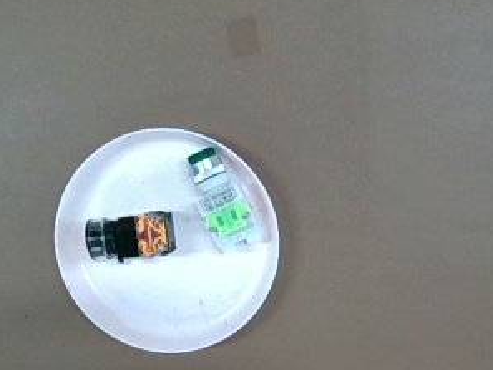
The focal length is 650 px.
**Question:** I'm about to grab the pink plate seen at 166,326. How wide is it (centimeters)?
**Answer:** 18.7 cm

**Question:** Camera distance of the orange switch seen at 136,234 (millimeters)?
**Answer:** 514 mm

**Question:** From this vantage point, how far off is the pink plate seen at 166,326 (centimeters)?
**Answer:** 55.3 cm

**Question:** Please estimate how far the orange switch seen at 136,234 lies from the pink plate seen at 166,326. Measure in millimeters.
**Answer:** 87 mm

